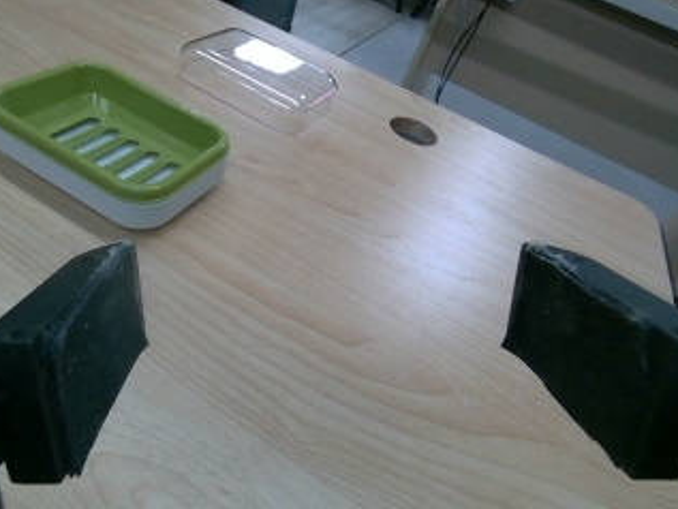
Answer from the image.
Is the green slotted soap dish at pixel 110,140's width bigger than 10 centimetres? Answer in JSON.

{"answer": true}

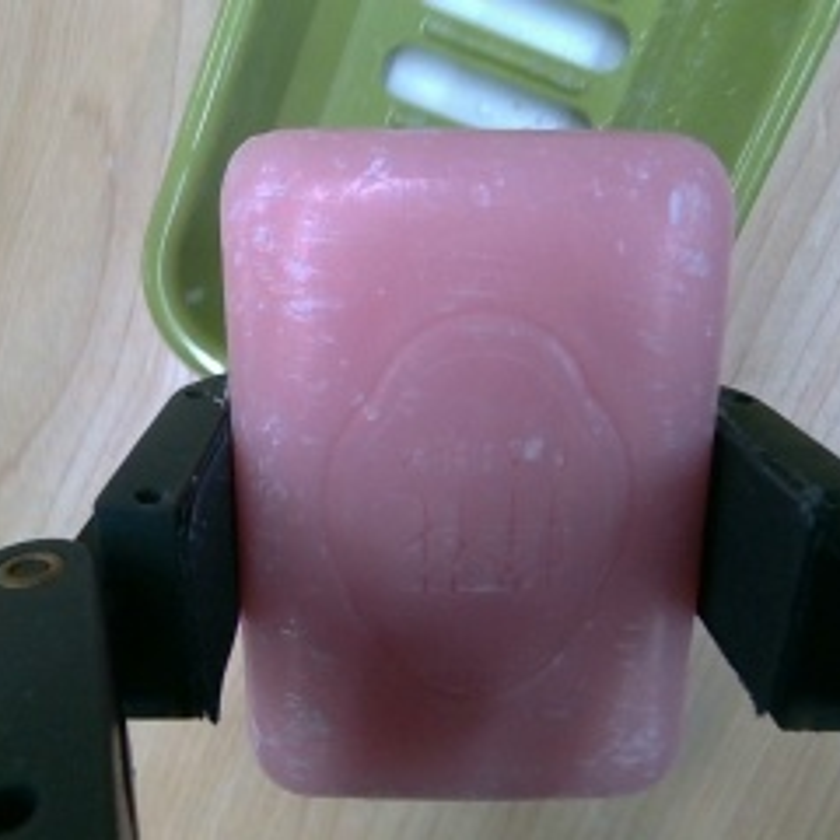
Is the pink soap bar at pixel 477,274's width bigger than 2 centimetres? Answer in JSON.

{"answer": true}

